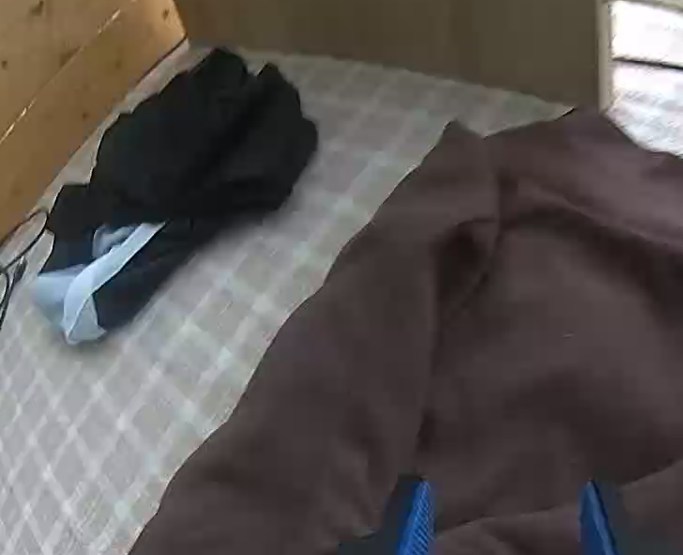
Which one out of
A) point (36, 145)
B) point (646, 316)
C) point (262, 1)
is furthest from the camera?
point (36, 145)

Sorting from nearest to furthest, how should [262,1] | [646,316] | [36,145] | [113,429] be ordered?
1. [646,316]
2. [113,429]
3. [262,1]
4. [36,145]

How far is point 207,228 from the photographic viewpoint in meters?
0.402

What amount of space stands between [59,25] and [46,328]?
380 mm

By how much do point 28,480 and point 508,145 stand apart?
41.1cm

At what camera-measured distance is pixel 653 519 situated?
16.3 centimetres

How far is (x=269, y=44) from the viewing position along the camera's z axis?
53.5 centimetres

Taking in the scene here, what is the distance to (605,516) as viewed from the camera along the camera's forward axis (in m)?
0.085

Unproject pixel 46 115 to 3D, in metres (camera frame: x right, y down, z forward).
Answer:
(-0.374, -0.201, 0.629)

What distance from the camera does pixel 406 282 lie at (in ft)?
0.848

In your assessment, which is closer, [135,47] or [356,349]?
[356,349]

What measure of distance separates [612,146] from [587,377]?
0.138 metres

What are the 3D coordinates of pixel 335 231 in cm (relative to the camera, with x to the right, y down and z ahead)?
(-0.4, -2.8, 35.1)

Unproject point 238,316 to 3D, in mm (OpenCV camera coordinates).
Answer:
(-63, 22, 349)

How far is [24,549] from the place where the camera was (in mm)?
348

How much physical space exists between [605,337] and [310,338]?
0.132m

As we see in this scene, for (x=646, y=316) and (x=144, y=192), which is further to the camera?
(x=144, y=192)

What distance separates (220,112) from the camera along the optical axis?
1.298 ft

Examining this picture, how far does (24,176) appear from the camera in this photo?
632 mm

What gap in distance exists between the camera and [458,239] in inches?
10.43

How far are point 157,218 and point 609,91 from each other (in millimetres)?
310

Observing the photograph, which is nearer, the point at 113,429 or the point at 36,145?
the point at 113,429

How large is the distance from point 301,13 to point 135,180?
19.7 centimetres
